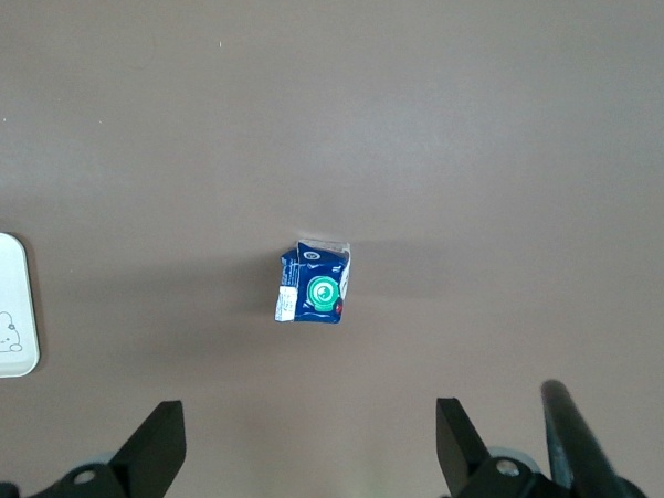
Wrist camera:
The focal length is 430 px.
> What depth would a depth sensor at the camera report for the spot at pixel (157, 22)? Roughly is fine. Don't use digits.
Fifty-nine centimetres
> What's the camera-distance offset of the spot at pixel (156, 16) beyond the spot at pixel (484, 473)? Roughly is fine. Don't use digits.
Forty-nine centimetres
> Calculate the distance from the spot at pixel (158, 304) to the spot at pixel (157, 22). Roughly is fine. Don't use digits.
Forty centimetres
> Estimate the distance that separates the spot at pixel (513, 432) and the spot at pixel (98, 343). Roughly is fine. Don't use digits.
Sixty-six centimetres
